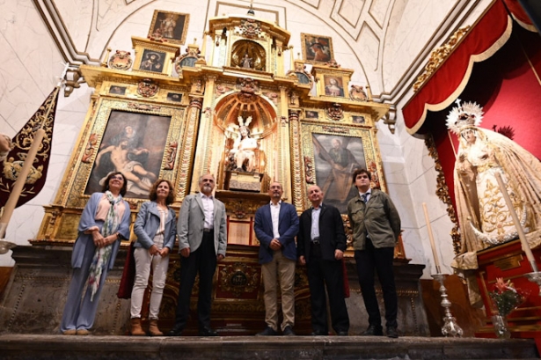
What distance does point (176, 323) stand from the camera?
2.82m

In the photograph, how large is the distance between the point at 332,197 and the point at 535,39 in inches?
127

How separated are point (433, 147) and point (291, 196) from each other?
242cm

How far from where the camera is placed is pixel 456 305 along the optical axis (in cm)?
452

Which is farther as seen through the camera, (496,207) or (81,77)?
(81,77)

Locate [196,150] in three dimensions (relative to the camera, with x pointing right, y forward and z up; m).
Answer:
(-1.20, 5.19, 0.47)

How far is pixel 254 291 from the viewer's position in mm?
3949

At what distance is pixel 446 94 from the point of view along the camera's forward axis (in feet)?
14.8

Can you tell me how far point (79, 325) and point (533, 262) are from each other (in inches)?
145

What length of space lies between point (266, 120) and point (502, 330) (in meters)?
4.72

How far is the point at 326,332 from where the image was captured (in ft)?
9.87

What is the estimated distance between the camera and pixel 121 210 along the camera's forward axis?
10.5 feet

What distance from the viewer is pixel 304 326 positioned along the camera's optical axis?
396 cm

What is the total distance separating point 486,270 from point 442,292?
657mm

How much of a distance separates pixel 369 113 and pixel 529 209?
12.3 ft

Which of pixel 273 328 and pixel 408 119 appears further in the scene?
pixel 408 119

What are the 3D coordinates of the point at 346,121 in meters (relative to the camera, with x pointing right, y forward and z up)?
(1.50, 6.32, 1.17)

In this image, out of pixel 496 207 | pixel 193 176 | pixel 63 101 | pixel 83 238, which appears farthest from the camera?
pixel 63 101

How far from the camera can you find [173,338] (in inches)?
87.8

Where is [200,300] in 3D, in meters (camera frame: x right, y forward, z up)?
(-0.67, 3.03, -1.14)

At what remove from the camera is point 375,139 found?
6.11 metres

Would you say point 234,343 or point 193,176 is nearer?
point 234,343

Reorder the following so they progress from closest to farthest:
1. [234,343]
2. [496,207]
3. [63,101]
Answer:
1. [234,343]
2. [496,207]
3. [63,101]
